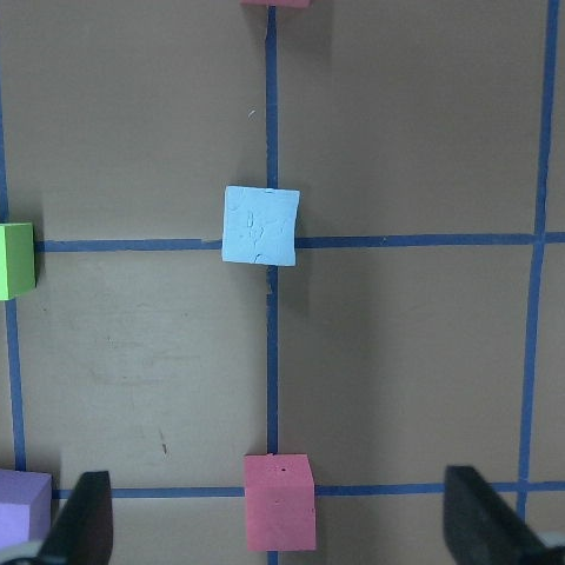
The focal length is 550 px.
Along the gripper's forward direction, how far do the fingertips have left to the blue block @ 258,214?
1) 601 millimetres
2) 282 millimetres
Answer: 2)
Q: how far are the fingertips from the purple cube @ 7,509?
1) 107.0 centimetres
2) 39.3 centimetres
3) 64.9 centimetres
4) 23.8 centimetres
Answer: 2)
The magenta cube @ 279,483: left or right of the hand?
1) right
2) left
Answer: 1)
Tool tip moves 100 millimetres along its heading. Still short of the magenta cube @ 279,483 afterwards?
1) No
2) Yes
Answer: 2)
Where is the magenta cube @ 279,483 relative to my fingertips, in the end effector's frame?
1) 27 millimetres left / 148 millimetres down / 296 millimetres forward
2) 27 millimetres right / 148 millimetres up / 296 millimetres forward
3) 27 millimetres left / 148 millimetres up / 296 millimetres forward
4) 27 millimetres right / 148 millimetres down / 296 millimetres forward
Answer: 4)
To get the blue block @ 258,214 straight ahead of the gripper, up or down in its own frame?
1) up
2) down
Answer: 1)
